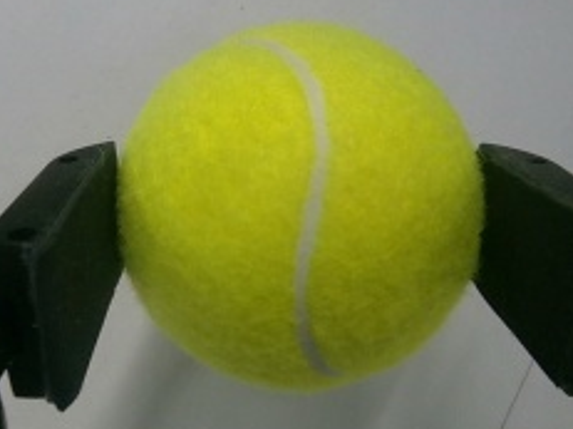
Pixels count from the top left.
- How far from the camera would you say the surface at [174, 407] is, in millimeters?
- ~141 mm
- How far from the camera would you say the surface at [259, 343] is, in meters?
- ~0.085 m
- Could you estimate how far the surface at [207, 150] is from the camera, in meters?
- ~0.082 m
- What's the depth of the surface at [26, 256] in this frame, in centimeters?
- ~7.0 cm
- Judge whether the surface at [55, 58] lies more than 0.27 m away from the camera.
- No
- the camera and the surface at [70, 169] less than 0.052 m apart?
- No
